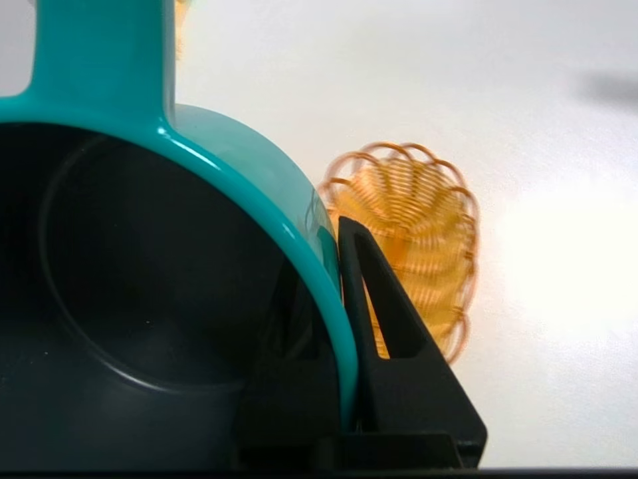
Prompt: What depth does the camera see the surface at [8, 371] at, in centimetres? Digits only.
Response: 9.6

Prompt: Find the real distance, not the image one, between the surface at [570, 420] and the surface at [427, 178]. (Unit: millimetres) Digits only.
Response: 185

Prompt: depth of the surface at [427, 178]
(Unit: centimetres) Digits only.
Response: 31.9

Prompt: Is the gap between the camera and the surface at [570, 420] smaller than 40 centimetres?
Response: yes

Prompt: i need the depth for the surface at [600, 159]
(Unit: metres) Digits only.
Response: 0.335

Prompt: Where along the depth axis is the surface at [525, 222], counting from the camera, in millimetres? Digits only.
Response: 331

